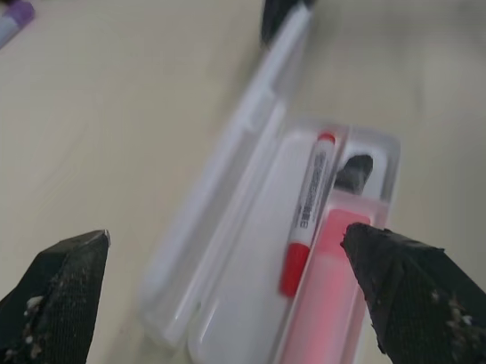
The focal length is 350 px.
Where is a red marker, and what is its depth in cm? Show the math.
Pixel: (304, 222)
Opposite edges: (296, 211), (318, 217)
Apparent size = √((318 - 296)² + (217 - 211)²) = 23 px
True size ≈ 1.4 cm
Distance = focal length · true size / apparent size = 350 · 1.4 / 23 = 21.3 cm
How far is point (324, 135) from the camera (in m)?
0.260
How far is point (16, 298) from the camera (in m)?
0.065
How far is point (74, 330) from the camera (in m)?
0.075
